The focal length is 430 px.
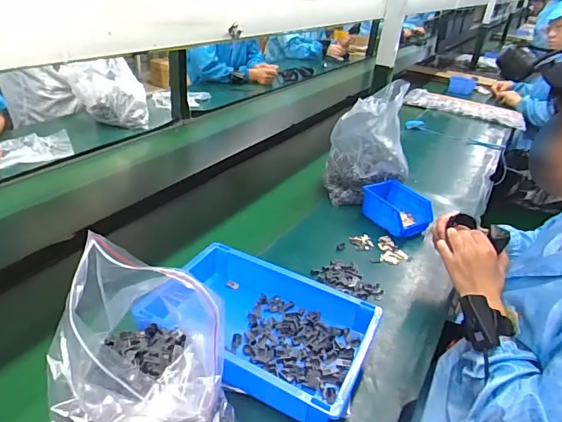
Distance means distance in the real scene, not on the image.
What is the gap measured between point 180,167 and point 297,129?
46.4cm

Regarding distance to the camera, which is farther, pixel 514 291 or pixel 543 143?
pixel 543 143

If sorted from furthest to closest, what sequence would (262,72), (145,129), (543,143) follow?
1. (262,72)
2. (145,129)
3. (543,143)

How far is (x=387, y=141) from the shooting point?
3.711 feet

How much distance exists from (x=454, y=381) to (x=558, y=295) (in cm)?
25.6

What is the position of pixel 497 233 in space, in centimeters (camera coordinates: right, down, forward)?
(34.3, 3.6, 68.5)

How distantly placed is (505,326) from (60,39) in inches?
24.90

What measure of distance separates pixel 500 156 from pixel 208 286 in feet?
4.091

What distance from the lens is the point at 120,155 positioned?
1.453m

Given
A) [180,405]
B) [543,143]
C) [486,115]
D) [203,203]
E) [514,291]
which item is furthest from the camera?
[486,115]

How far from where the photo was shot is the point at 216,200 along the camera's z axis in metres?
1.648

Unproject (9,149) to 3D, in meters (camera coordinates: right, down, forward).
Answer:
(-0.760, -0.171, 1.198)

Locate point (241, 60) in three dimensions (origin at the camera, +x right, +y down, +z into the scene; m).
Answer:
(-0.215, -0.824, 2.355)

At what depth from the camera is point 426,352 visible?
0.688 metres

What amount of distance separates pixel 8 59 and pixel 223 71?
6.452 feet

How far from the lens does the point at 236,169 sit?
5.431ft

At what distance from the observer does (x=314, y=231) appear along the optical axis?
3.173 feet

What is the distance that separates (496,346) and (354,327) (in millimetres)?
202

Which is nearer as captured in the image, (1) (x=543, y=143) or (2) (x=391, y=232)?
(1) (x=543, y=143)

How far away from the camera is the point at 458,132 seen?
7.782ft

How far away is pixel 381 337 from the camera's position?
68.8 centimetres

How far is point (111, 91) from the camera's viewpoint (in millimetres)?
1434

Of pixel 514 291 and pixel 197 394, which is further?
pixel 514 291
